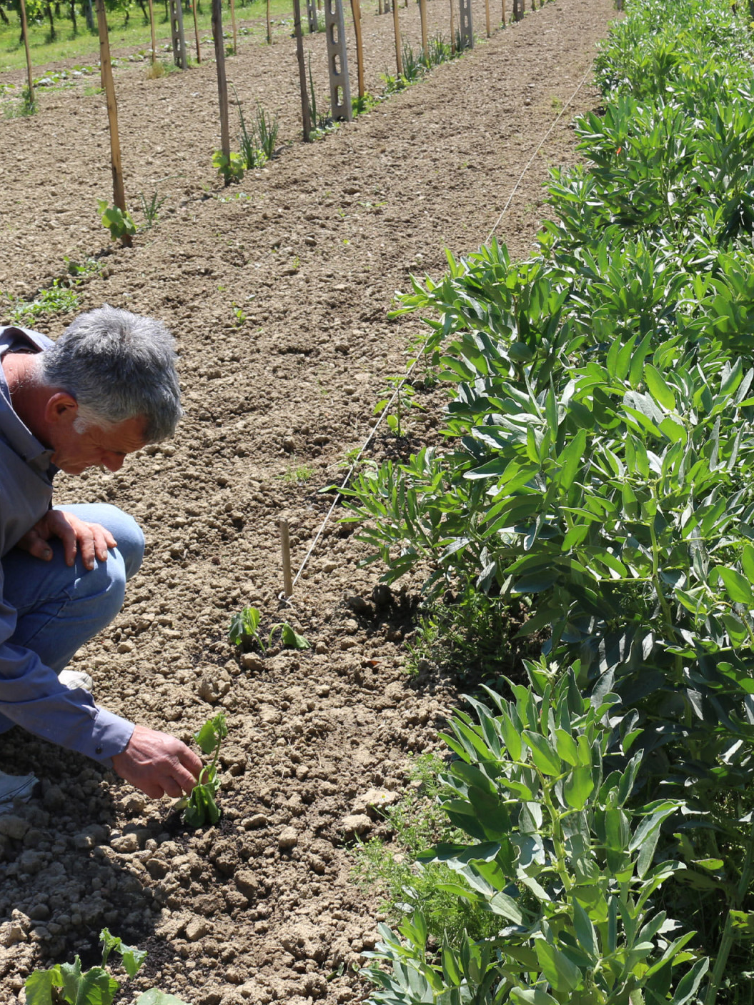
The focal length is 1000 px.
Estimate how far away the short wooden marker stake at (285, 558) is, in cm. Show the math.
Endpoints: (283, 518), (289, 596)
Real size ≈ 25.7 cm
Size in pixels = √((289 − 283)² + (596 − 518)²) = 78 px
Distance from the camera = focal length × real size ÷ size in pixels = 1000 × 25.7 ÷ 78 = 329.5 cm
